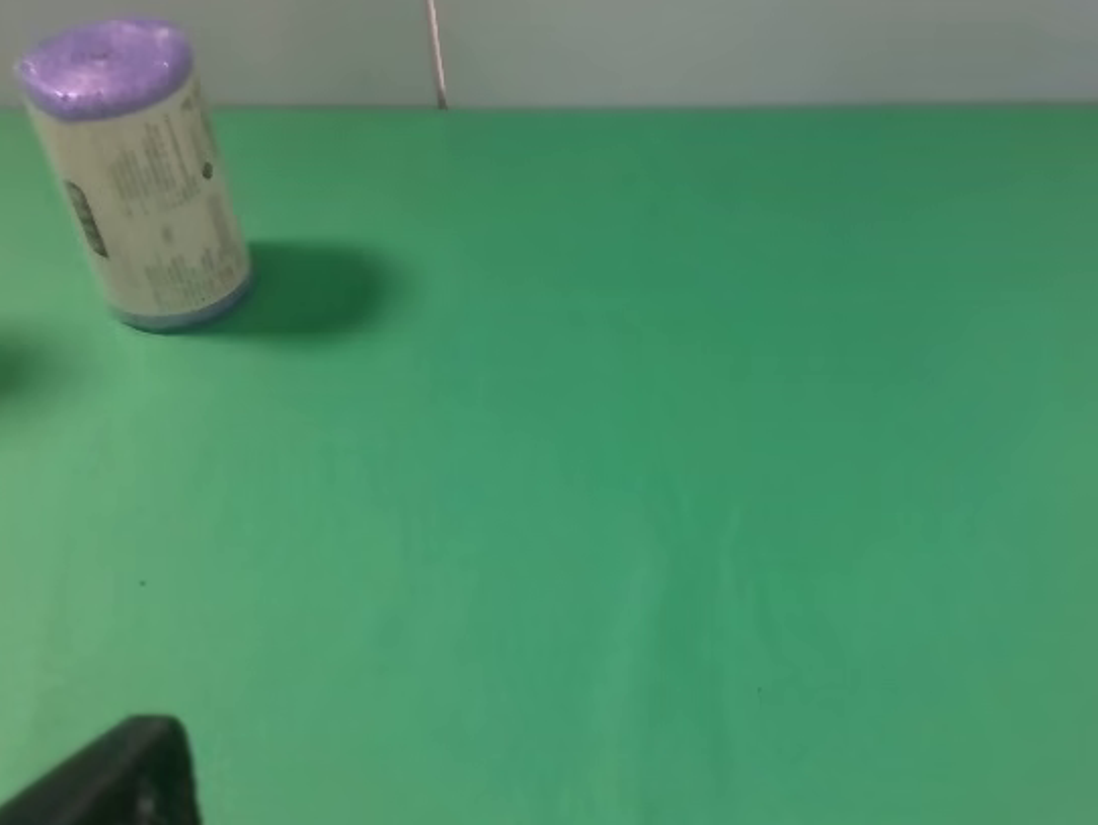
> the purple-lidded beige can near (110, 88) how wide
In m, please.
About 0.058 metres across.
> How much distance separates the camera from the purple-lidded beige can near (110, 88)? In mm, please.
Around 435 millimetres.
